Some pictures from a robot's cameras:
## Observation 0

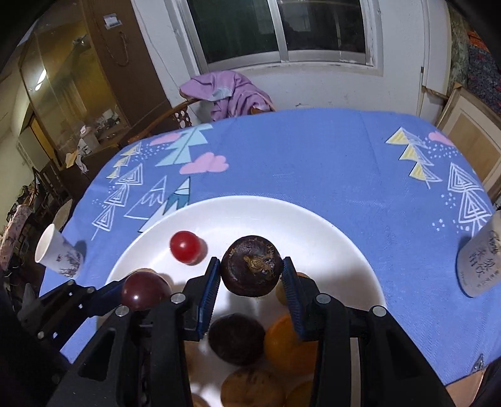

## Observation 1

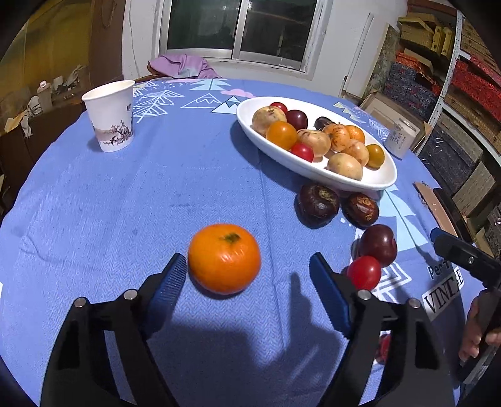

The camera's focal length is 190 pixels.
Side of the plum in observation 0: left.
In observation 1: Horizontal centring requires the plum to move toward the left.
